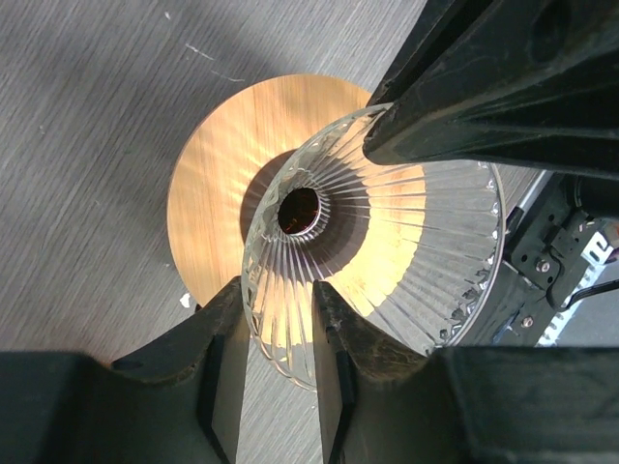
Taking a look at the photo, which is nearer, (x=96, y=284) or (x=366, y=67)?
(x=96, y=284)

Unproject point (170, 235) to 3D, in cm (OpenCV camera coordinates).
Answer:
(-5.6, 0.1, 16.4)

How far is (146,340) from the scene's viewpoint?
267 millimetres

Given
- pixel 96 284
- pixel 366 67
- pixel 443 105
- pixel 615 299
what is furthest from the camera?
pixel 615 299

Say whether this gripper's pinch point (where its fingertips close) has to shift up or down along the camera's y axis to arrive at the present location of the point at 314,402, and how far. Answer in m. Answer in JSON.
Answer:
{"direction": "down", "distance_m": 0.115}

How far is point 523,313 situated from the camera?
0.38 m

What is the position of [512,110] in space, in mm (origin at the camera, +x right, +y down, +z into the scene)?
(45, -27, 95)

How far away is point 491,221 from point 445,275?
2.8 cm

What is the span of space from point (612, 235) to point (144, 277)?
415 mm

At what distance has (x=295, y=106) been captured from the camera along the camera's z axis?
169 mm

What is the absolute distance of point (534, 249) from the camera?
0.36 metres

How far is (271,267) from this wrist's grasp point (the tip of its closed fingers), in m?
0.03

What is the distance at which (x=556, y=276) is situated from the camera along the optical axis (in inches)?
14.94

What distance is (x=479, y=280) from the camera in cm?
16.7

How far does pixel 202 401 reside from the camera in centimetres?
6.4

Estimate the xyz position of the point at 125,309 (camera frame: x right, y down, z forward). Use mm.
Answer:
(-117, 49, 258)

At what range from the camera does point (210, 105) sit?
0.25 m

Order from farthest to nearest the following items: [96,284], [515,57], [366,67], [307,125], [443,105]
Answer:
[366,67] > [96,284] > [307,125] > [443,105] > [515,57]

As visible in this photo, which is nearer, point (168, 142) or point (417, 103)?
point (417, 103)

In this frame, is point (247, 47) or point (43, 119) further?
point (247, 47)

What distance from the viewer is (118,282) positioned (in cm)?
25.2

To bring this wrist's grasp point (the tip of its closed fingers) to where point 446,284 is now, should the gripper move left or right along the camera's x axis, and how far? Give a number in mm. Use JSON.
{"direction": "right", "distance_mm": 67}

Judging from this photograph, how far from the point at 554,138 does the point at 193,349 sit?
102mm

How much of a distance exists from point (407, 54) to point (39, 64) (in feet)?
0.66

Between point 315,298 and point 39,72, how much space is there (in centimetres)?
20.1

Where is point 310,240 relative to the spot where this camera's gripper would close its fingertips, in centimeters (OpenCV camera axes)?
(1.1, -1.5, 4.5)

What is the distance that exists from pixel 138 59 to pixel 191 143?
107 mm
